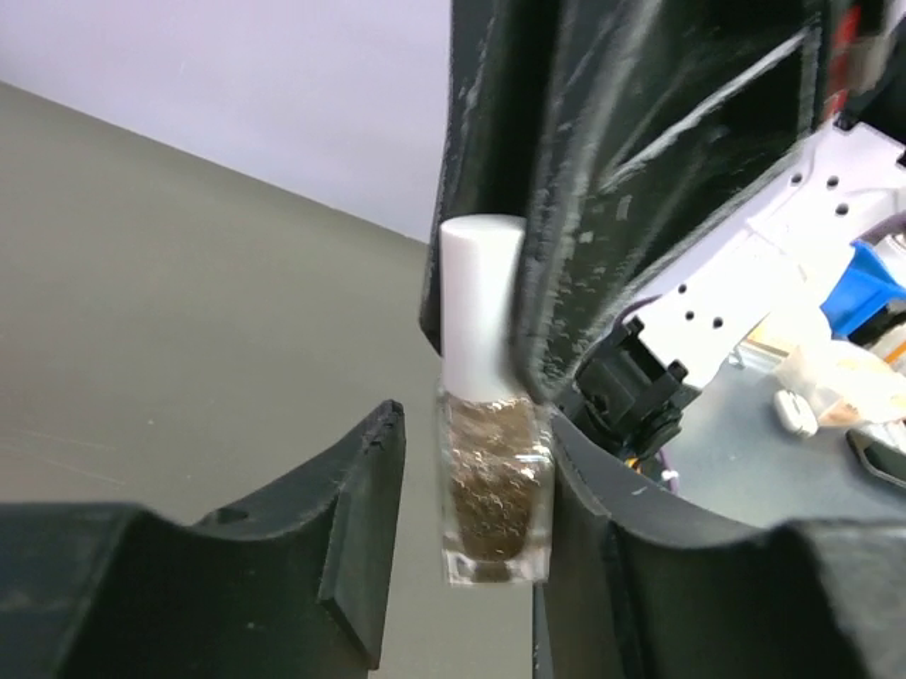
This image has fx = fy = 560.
Prompt: What lateral offset do the fingertips have to make up to be aligned with the small bottle @ (x=496, y=446)?
Response: 0.6 centimetres right

Prompt: My fingers vs the white cap @ (x=479, y=244): how far apart, left to right?
Response: 0.2 centimetres right

